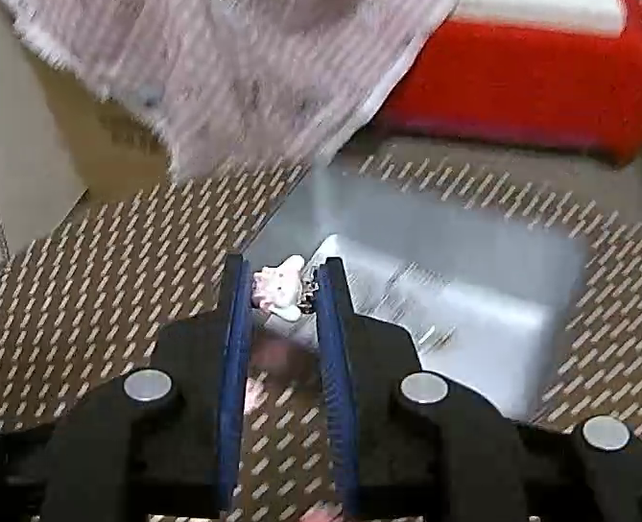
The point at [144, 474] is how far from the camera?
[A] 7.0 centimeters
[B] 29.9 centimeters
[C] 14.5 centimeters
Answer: [A]
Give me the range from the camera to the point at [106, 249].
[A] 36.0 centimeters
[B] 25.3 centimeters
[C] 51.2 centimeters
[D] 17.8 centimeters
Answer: [A]
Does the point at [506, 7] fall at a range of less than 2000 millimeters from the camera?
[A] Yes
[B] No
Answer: [A]
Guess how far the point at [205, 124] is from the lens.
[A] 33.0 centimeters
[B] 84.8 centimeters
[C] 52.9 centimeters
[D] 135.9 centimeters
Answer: [B]
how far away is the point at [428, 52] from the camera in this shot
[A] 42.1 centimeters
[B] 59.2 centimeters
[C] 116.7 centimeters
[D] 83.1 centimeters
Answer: [C]
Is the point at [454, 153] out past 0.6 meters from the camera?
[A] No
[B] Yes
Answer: [B]
